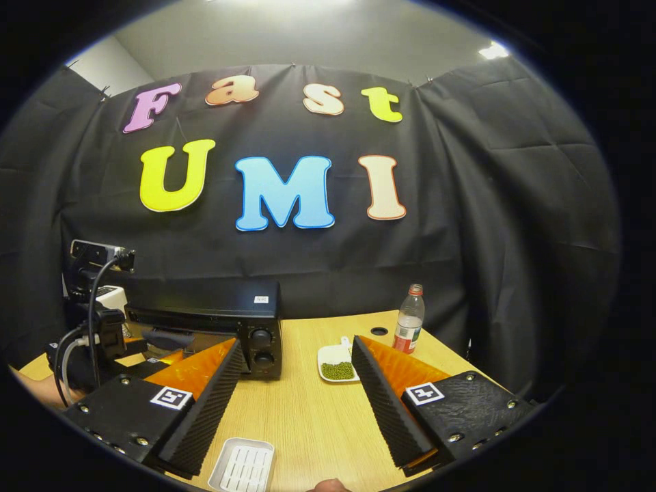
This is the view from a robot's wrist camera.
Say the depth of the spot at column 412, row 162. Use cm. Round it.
About 83 cm
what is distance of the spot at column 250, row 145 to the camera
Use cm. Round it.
About 68 cm
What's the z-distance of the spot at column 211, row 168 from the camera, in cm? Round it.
About 65 cm
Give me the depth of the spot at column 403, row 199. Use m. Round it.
About 0.81 m
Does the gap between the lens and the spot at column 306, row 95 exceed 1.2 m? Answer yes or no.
No
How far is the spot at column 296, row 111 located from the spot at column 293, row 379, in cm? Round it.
About 98 cm
